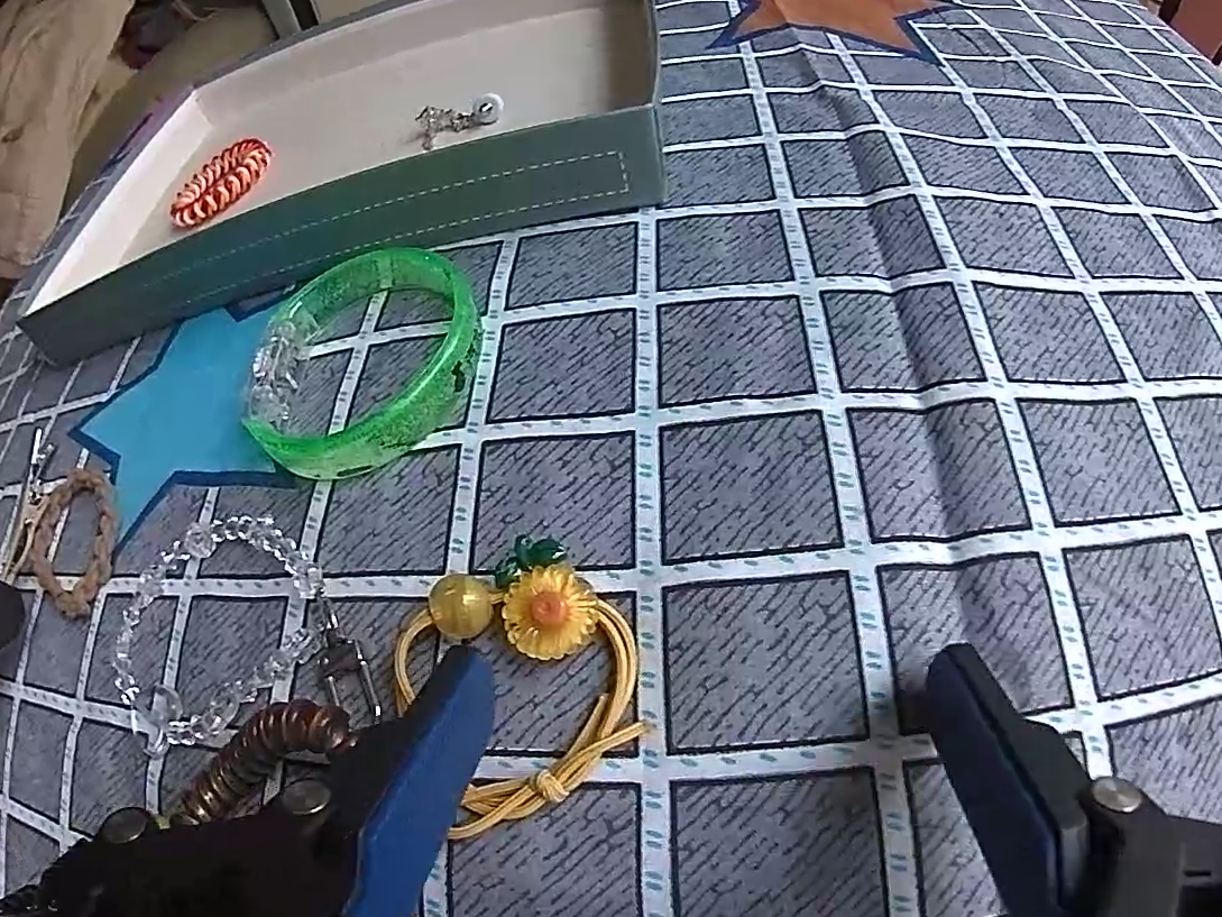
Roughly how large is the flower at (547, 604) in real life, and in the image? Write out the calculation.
Real size ~ 1.8 cm
Edge pixels: (540, 567), (558, 657)
Size in pixels = sqrt((558 - 540)**2 + (657 - 567)**2) = 92 px
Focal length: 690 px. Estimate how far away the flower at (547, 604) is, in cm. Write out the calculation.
Depth = focal length * real size / size in pixels = 690 * 1.8 / 92 = 13.5 cm
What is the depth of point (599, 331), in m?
0.177
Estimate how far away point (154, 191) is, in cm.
26.8
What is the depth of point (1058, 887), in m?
0.061
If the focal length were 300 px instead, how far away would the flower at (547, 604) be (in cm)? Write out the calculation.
Depth = focal length * real size / size in pixels = 300 * 1.8 / 92 = 5.9 cm
